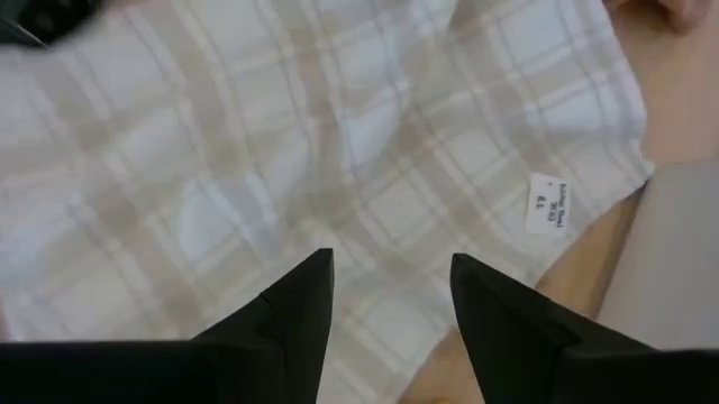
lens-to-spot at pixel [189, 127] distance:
248 millimeters.
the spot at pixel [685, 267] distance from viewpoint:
247 millimeters.
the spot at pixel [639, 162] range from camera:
318 millimeters.
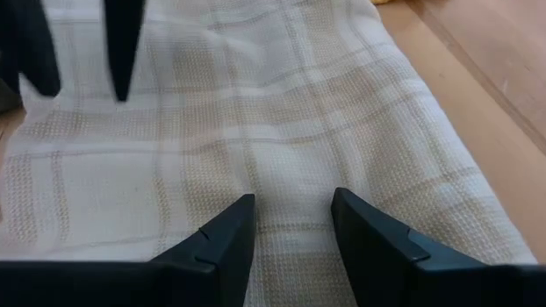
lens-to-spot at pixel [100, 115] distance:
137 millimeters.
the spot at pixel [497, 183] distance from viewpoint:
112 millimeters.
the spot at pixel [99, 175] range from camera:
119 millimeters.
